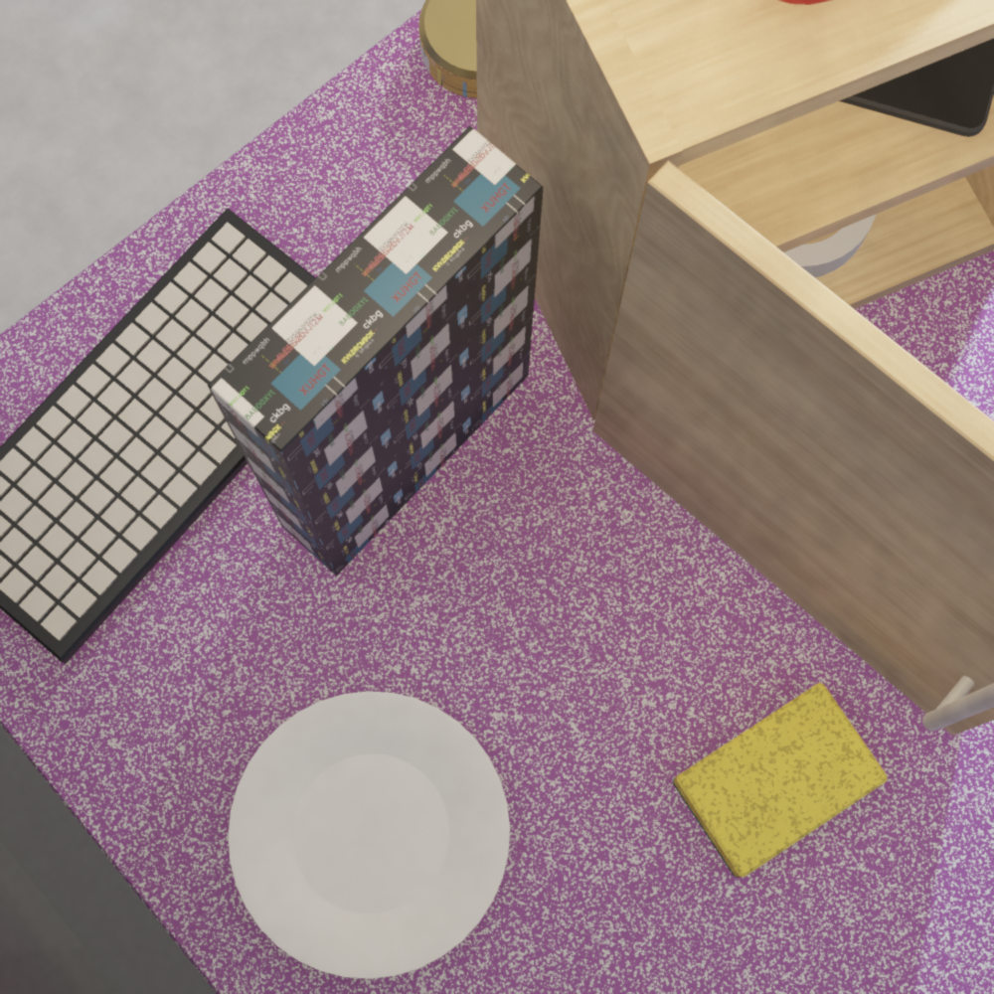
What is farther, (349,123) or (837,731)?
(349,123)

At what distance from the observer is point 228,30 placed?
1.99m

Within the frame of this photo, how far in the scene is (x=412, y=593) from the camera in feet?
3.38

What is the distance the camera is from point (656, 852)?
99.0 cm

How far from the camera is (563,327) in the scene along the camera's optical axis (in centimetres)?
103.2

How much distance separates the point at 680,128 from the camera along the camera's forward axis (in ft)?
2.30

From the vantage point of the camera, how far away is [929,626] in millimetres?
880

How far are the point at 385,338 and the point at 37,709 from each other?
401 mm

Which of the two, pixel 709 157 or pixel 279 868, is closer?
pixel 709 157

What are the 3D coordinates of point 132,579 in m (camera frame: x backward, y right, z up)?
(-1.018, -0.235, -0.053)

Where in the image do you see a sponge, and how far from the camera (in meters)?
[779, 780], 0.976 meters

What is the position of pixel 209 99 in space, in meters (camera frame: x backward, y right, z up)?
(-1.968, -0.358, 0.494)

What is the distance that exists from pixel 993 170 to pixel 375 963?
649mm

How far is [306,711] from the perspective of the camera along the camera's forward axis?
0.99 metres

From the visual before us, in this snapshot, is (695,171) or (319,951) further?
(319,951)

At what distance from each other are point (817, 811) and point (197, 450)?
458 millimetres

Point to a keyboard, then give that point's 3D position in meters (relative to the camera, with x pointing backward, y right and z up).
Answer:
(133, 438), at (-1.042, -0.239, 0.038)

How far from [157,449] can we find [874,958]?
1.832 ft

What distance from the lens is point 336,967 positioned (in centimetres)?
95.3
